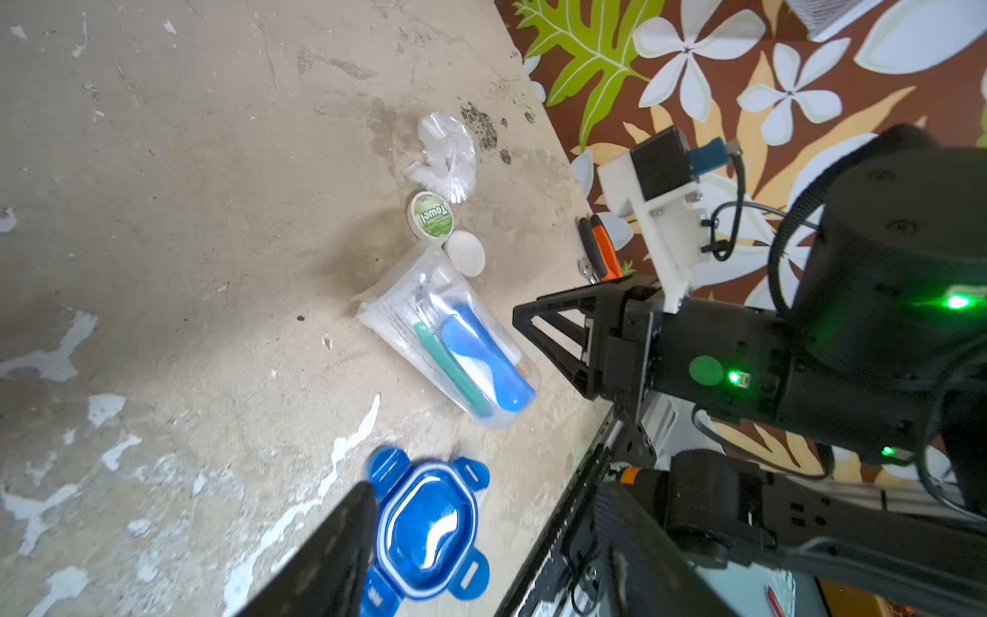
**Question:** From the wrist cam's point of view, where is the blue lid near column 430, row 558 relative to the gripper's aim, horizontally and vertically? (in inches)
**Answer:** 1.8 left; 7.5 down

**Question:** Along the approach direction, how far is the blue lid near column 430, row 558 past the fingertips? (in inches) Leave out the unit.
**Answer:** 3.5

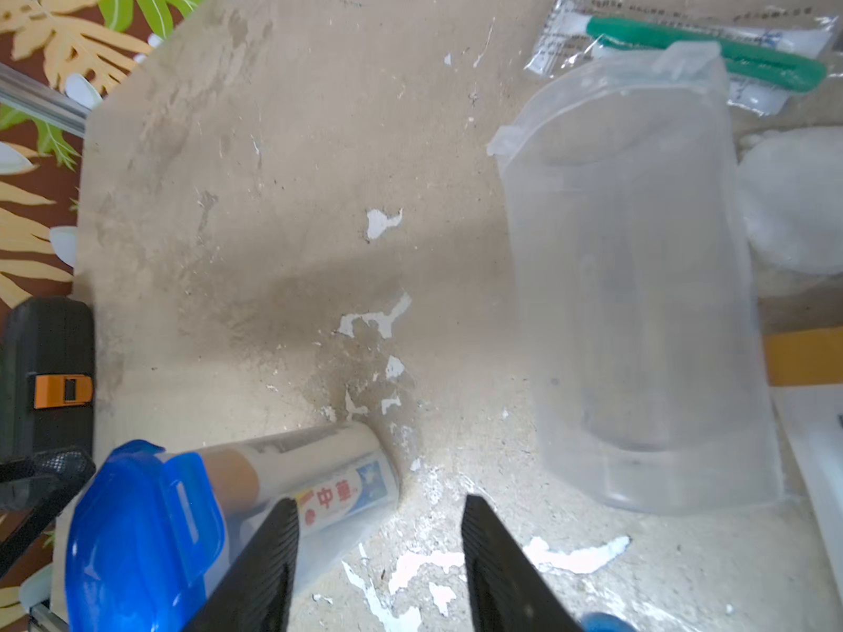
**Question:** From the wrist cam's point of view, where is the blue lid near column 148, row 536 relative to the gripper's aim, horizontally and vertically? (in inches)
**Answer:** 3.0 left; 1.1 down

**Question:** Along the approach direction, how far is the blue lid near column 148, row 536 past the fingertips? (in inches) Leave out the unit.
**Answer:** 0.5

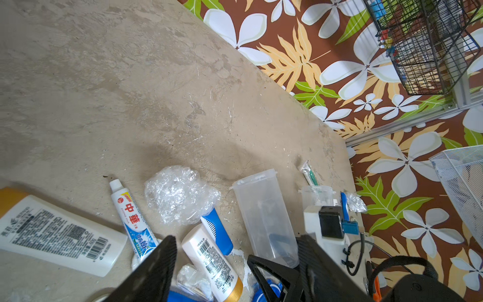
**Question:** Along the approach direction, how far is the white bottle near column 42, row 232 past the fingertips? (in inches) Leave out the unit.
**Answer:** 1.9

